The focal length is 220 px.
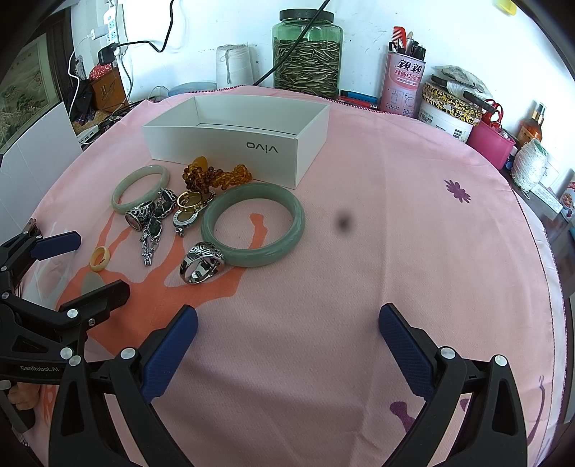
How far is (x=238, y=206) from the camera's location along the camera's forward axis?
6.47 inches

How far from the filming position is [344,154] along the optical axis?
0.680 feet

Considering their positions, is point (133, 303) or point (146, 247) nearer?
point (133, 303)

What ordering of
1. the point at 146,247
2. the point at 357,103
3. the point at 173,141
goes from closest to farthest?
the point at 146,247 → the point at 173,141 → the point at 357,103

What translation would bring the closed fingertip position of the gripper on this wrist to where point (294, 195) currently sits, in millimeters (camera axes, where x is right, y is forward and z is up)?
(5, 26, 70)

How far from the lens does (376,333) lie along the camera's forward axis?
10.6cm

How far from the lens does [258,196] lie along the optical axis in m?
0.168

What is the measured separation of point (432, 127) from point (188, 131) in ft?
1.042

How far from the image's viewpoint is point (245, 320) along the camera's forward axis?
0.112 m

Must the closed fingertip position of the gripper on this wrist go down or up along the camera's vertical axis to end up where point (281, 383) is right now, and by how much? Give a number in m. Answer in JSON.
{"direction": "down", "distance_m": 0.033}

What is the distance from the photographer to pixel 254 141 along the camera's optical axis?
0.496ft

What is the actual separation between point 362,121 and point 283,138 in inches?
7.04

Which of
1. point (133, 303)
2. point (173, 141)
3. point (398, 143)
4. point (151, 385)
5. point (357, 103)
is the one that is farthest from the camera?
point (357, 103)

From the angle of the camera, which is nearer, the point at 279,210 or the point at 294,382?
the point at 294,382

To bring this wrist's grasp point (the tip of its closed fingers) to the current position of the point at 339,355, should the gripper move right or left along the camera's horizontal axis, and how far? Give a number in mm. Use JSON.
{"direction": "right", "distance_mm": 26}

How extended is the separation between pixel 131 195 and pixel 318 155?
194 millimetres

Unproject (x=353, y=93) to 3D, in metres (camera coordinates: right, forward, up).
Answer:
(0.119, 0.321, 0.274)

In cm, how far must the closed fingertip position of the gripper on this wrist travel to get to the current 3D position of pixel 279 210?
6.7

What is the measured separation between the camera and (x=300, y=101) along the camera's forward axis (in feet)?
0.642

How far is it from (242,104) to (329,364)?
27.1cm

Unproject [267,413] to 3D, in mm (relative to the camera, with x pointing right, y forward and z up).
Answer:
(-10, 82, -80)

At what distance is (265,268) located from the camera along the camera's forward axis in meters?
0.132

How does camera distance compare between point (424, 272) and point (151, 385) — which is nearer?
point (151, 385)

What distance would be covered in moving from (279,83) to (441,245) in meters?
0.340

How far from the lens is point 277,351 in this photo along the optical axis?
0.102m

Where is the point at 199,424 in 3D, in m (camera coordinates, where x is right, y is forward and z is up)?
(-0.044, 0.076, -0.090)

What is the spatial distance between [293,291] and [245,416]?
74 mm
